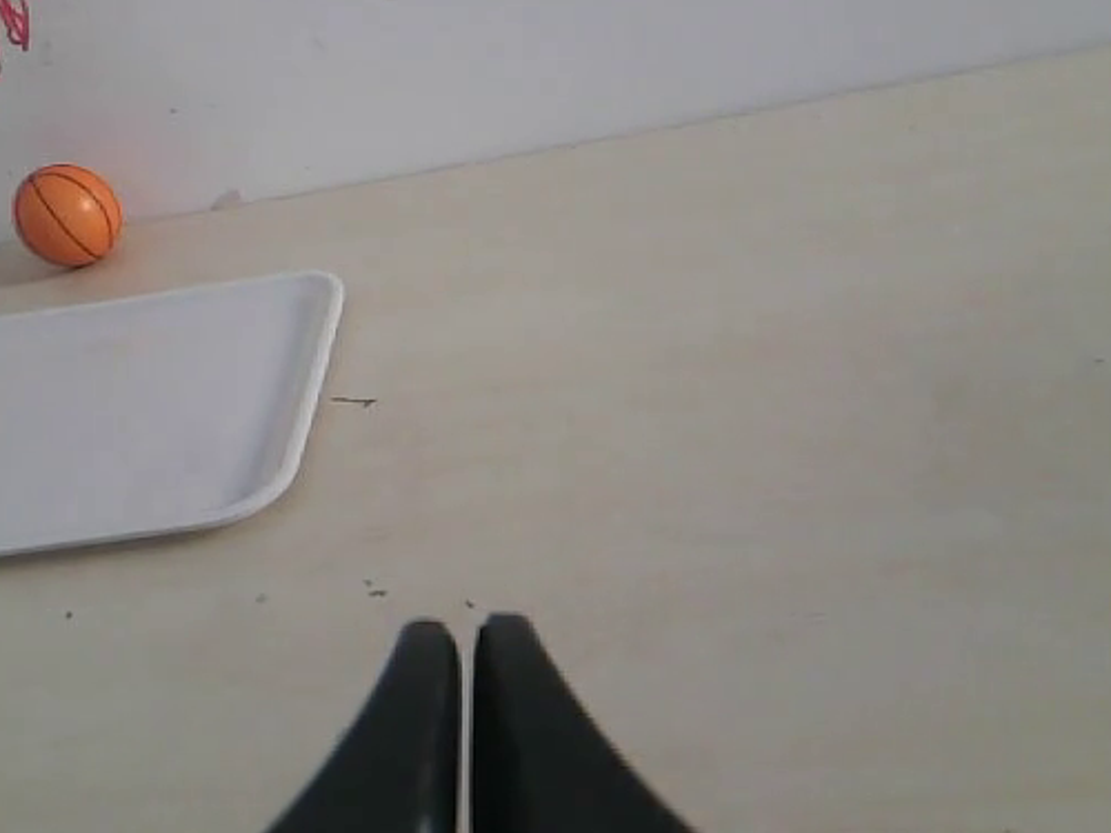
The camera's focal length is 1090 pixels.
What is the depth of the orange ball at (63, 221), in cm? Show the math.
Actual span ≈ 5.8 cm
Opposite edges: (45, 259), (88, 172)
Apparent span = √((88 - 45)² + (259 - 172)²) = 97 px
Depth = focal length × actual span / apparent span = 1090 × 5.8 / 97 = 65.2 cm
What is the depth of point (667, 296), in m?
0.501
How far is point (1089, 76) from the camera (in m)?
0.595
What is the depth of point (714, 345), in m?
0.461
